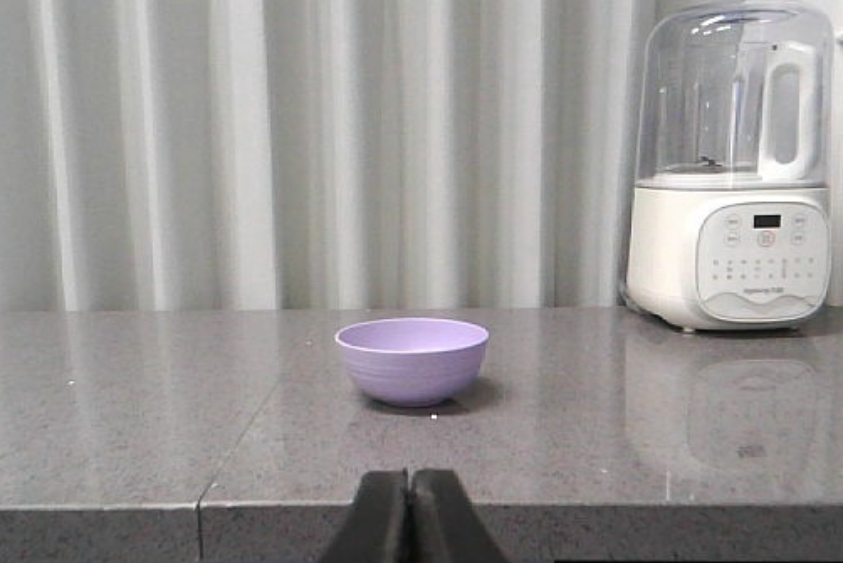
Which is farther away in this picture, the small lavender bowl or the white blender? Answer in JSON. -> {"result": "white blender"}
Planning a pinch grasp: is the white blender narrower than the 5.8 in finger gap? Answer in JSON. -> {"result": false}
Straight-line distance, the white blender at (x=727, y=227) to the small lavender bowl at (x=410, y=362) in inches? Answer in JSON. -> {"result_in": 17.3}
